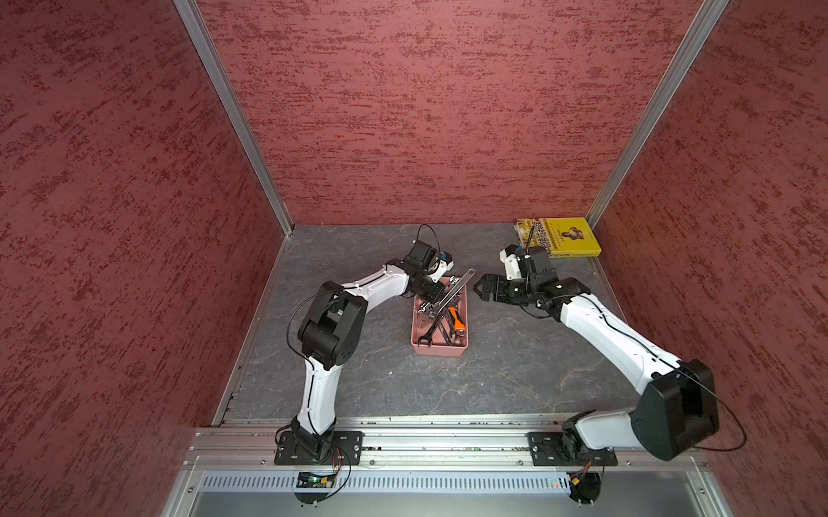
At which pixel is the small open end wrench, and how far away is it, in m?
(387, 337), 0.946 m
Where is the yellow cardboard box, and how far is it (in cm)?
(566, 238), 115.8 cm
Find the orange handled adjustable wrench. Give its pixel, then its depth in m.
(459, 324), 0.893 m
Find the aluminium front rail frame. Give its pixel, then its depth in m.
(437, 465), 0.746 m
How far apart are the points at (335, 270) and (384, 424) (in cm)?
52.8
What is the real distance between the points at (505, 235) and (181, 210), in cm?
100.4
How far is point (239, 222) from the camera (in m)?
0.948
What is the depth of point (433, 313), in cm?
95.5
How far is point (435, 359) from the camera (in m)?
0.900
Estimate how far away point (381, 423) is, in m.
0.818
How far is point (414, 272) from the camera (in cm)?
73.5
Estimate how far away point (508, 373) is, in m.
0.879
